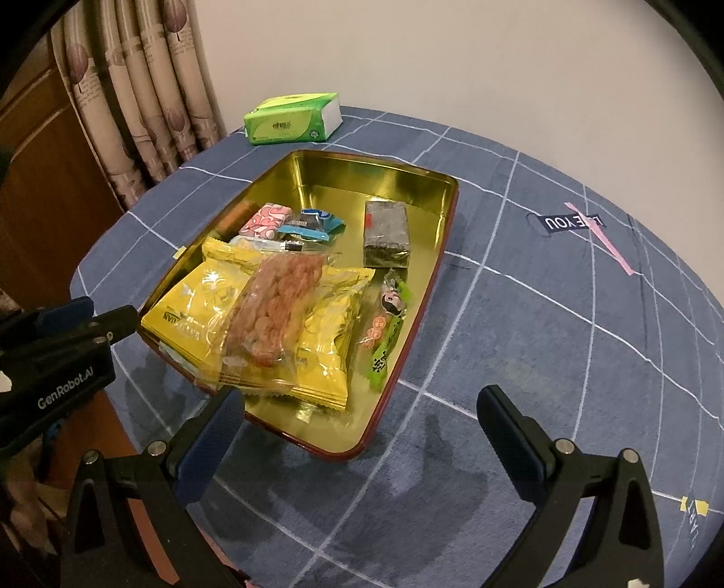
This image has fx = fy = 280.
**Need to know if the point at (503, 217) is further from the camera than the point at (449, 344).**
Yes.

**Between the point at (187, 342) and the point at (402, 298), which is at greater depth?**
point at (402, 298)

**Which of the point at (206, 438) and the point at (283, 386) is at the front, depth-wise?**
point at (206, 438)

